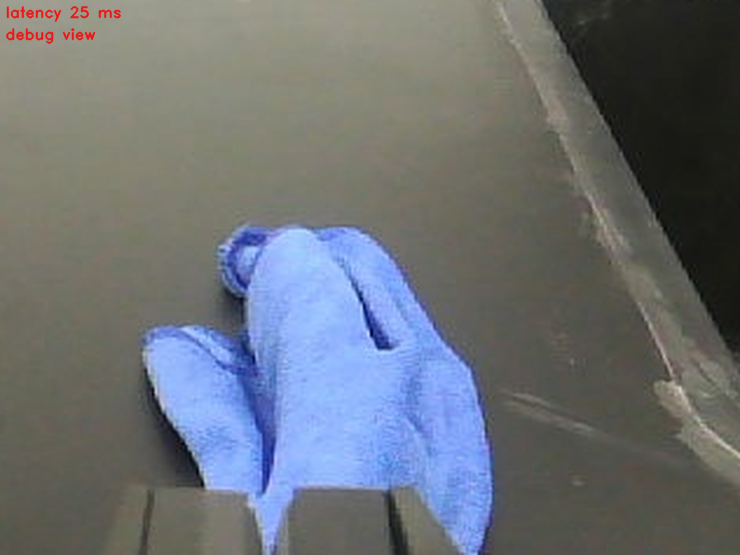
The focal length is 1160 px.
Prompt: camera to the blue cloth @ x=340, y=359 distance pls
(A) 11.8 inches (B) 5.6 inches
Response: (A) 11.8 inches

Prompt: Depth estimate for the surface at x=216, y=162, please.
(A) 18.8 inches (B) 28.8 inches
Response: (A) 18.8 inches

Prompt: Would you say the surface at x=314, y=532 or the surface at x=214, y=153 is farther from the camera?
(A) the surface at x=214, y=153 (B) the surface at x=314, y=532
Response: (A) the surface at x=214, y=153

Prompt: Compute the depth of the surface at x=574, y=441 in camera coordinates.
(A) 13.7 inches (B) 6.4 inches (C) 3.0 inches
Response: (A) 13.7 inches

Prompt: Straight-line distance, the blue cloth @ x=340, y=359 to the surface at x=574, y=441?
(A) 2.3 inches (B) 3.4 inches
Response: (B) 3.4 inches

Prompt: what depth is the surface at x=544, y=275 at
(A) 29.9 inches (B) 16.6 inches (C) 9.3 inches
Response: (B) 16.6 inches

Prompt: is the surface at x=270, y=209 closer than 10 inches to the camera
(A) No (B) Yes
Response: (A) No

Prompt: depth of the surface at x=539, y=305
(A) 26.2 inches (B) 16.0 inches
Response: (B) 16.0 inches

